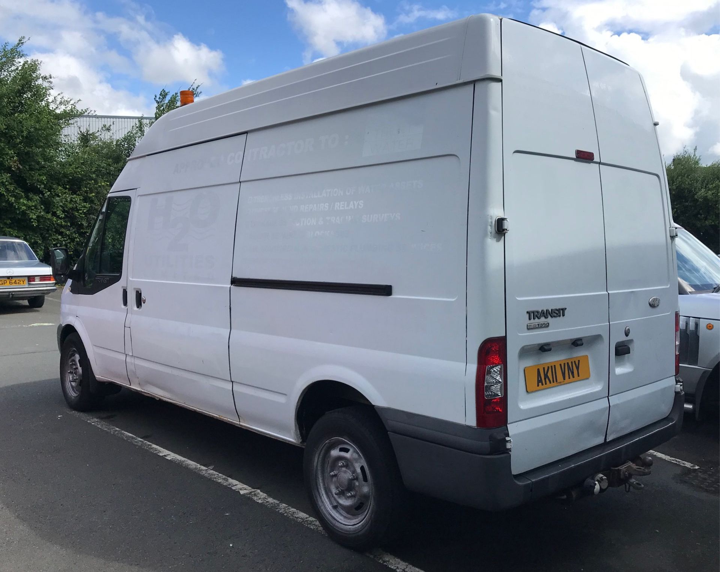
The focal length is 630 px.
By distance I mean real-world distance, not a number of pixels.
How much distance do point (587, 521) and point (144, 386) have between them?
3600mm

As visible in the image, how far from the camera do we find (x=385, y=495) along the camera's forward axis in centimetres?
332

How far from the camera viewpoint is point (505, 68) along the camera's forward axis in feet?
9.99

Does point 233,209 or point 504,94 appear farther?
point 233,209

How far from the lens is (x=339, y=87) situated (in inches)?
145

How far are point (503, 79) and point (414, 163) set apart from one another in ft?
1.91

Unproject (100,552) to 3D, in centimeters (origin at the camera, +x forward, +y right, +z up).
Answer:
(356, -146, -150)

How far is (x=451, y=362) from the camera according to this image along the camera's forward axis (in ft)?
9.90

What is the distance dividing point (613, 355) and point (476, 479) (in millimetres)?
1201

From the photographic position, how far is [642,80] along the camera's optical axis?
13.2 feet

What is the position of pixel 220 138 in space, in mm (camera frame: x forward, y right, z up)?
(4562, -1005, 1064)

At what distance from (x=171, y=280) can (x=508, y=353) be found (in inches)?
114

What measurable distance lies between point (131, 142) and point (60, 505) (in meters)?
23.1

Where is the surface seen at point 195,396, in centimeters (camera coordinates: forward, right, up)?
(477, -124, -84)

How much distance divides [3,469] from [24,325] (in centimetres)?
897

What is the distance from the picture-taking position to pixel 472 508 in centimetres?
400

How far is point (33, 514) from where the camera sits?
13.3 feet

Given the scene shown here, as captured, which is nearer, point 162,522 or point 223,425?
point 162,522

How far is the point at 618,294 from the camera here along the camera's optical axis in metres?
3.58

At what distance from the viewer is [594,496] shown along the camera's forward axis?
4363mm

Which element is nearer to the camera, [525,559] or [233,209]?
[525,559]

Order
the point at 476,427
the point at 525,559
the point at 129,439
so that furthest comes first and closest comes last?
the point at 129,439
the point at 525,559
the point at 476,427

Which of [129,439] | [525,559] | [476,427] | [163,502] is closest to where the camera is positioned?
[476,427]
